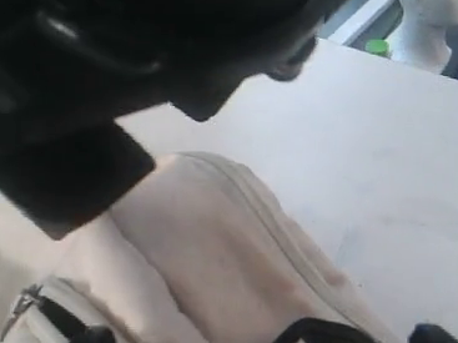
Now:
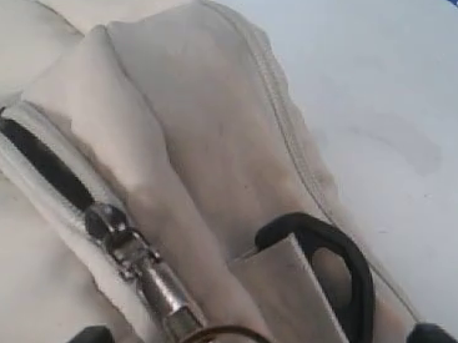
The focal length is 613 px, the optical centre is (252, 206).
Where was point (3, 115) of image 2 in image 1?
[39, 294]
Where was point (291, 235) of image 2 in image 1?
[300, 340]
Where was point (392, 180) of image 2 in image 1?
[437, 258]
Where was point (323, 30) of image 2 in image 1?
[340, 137]
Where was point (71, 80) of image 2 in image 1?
[86, 252]
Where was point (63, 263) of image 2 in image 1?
out of view
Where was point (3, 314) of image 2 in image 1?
out of view
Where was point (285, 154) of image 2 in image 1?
[288, 266]
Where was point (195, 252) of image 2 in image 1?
out of view
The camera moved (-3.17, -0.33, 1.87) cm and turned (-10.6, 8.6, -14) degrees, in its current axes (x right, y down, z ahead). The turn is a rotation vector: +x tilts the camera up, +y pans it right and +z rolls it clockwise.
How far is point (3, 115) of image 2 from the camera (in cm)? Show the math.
In image 1: (39, 294)
Lens distortion: small
Corrected for the turn = (39, 294) rotated by (10.6, -8.6, 14) degrees = (-72, 114)
Disparity in x = -72 - 3 = -75 px
Pixels from centre = -72 - 252 = -324 px
Depth = (focal length * move right - pixels from centre * move ahead) / disparity = (613 * (-3.17) - (-324) * 1.87) / (-75) = (-1943.21 - (-605.88)) / (-75) = -1337.33 / (-75) = 17.8 cm
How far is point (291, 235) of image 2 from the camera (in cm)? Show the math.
In image 1: (300, 340)
Lens distortion: small
Corrected for the turn = (300, 340) rotated by (10.6, -8.6, 14) degrees = (189, 222)
Disparity in x = 189 - 291 = -102 px
Pixels from centre = 189 - 252 = -63 px
Depth = (focal length * move right - pixels from centre * move ahead) / disparity = (613 * (-3.17) - (-63) * 1.87) / (-102) = (-1943.21 - (-117.81)) / (-102) = -1825.4 / (-102) = 17.9 cm
